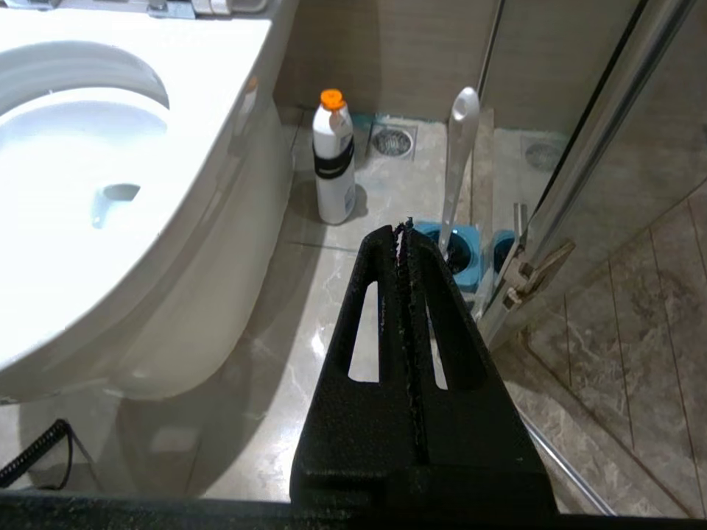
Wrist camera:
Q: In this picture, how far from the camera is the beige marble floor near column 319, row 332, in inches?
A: That's 31.1 in.
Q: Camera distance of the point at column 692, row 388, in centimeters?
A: Roughly 70.6 cm.
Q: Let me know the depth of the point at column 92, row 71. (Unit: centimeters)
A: 56.8 cm from the camera.
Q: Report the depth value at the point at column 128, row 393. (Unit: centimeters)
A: Roughly 71.5 cm from the viewpoint.
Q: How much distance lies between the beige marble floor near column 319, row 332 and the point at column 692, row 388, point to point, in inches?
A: They're about 22.7 in apart.
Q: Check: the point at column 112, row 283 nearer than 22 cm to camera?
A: nope
